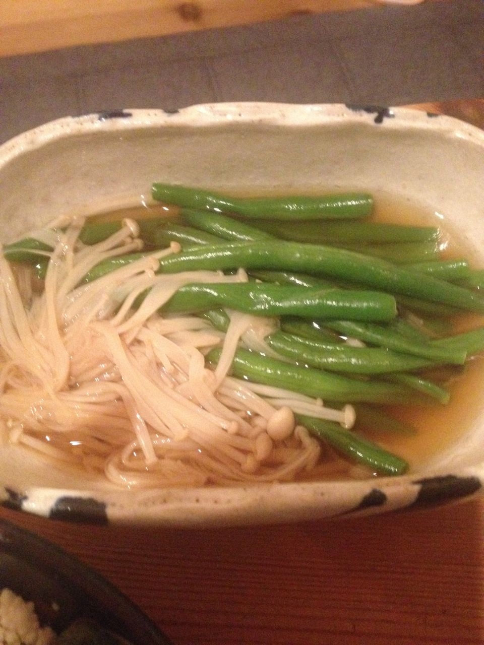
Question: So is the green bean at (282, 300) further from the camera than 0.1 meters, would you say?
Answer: Yes

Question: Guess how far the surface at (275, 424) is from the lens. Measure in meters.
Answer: It's about 0.197 meters away.

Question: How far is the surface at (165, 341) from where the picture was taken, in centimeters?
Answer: The depth is 20.6 centimeters.

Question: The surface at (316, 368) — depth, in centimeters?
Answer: The depth is 20.0 centimeters.

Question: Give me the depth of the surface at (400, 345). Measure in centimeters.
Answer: Roughly 19.7 centimeters.

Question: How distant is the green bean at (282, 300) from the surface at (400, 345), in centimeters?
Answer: That's roughly 3.4 centimeters.

